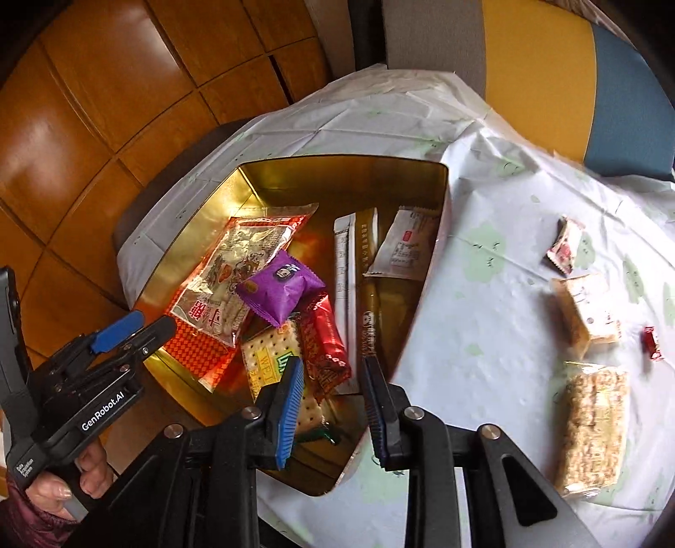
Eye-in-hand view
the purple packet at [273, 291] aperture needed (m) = 0.055
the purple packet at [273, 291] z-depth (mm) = 195
